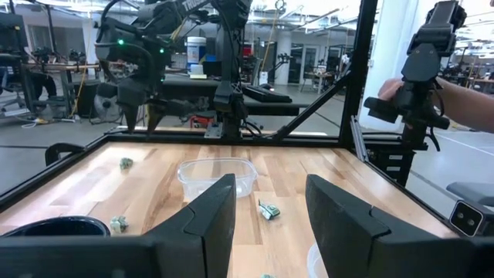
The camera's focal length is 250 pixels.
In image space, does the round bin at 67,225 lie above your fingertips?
no

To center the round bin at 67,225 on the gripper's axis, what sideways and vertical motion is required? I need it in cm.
20.9 cm left; 12.2 cm down

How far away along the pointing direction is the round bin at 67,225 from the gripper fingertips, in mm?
125 mm

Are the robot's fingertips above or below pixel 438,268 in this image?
above

